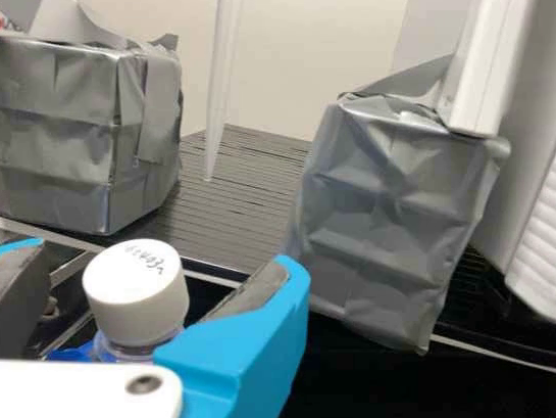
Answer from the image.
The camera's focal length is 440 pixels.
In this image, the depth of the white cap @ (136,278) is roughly 0.18m.
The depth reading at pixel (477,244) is 0.26m.
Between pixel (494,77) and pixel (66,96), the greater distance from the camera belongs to pixel (66,96).
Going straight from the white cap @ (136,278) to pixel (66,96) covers 0.14m.
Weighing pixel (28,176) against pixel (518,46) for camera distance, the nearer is pixel (518,46).
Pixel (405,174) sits 0.21m from the camera.
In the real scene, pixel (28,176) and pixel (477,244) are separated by 0.28m, point to point.
